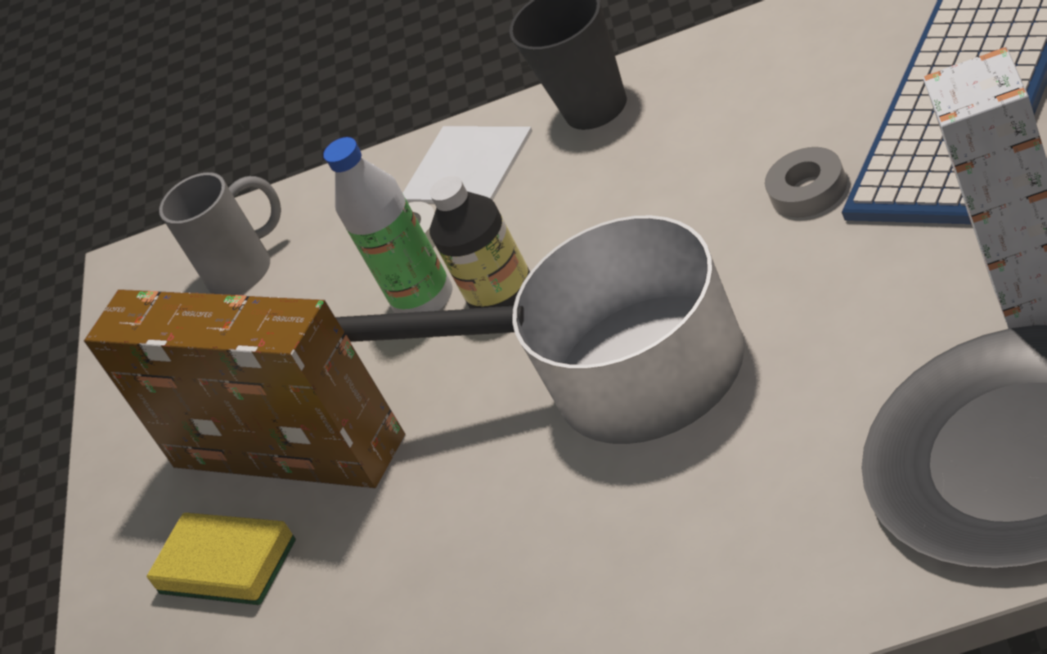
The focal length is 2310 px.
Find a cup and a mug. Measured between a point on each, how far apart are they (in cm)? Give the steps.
Cup: at (572, 59), depth ≈ 211.4 cm
Mug: at (220, 230), depth ≈ 216.0 cm
Gap in the image plane ≈ 36.2 cm
Depth gap = 216.0 - 211.4 = 4.6 cm
Straight-line distance = sqrt(gap in the image plane^2 + depth gap^2) = sqrt(36.2^2 + 4.6^2) = 36.5 cm
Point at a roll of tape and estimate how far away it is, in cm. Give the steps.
Pixel: (811, 193)
Edges: (769, 197), (842, 167)
Apparent size = sqrt((842 - 769)^2 + (197 - 167)^2) = 79 px
True size ≈ 6.7 cm
Depth = focal length * true size / apparent size = 2310 * 6.7 / 79 = 195.9 cm
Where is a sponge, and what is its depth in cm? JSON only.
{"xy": [222, 558], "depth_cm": 191.7}
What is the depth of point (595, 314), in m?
1.975
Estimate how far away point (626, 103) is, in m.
2.191
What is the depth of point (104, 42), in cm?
395.6
